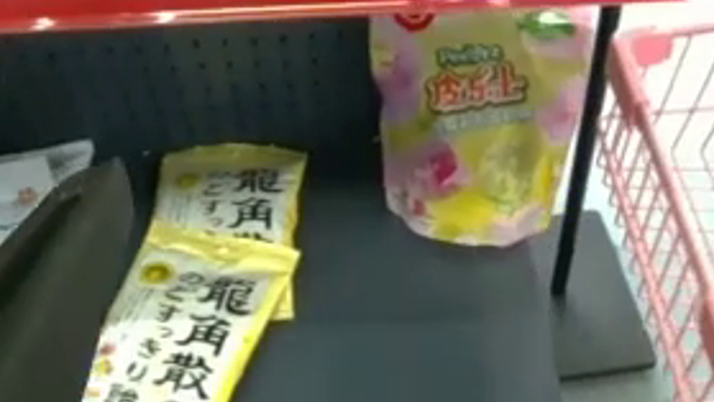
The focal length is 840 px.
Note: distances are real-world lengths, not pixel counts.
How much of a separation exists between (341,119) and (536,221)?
0.201 metres

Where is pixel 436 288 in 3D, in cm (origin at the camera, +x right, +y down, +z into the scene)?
(6.6, 7.2, 69.7)

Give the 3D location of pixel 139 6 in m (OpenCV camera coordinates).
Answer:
(-0.079, -0.071, 0.314)

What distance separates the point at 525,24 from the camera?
0.635 meters

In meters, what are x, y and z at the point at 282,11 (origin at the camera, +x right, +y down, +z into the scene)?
(-0.027, -0.070, 0.315)

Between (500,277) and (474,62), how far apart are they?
0.180 metres

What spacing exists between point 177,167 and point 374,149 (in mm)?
182

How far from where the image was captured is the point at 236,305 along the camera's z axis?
2.180 ft

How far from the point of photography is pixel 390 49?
2.171 feet

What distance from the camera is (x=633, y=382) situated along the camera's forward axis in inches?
47.61

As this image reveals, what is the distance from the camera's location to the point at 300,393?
635 millimetres

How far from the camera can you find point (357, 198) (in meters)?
0.763

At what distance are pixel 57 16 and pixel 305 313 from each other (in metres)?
0.407

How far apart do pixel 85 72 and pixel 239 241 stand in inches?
8.02

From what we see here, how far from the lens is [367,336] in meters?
0.666

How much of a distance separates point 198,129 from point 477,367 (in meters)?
0.340

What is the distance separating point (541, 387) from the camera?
0.627 metres

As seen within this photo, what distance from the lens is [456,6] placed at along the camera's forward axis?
0.315 m
